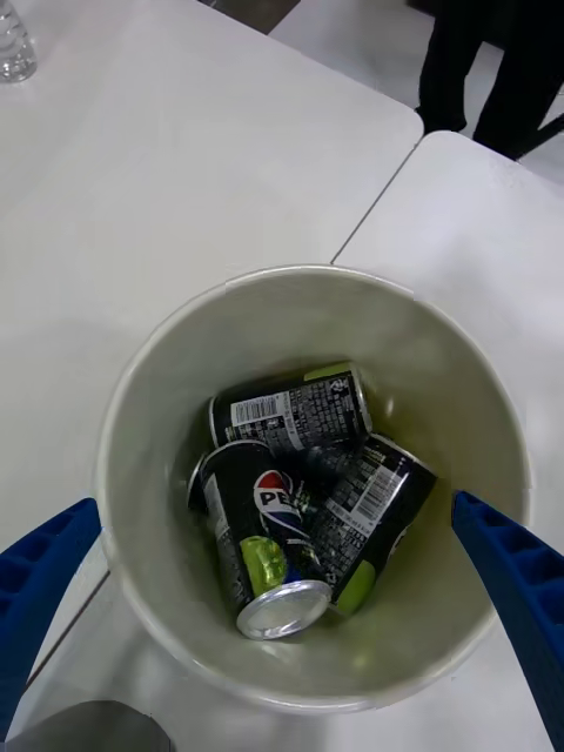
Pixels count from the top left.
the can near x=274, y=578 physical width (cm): 4.8
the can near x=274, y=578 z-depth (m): 0.226
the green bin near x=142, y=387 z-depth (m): 0.237
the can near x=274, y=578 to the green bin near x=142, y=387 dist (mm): 116
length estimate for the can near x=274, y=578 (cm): 11.1
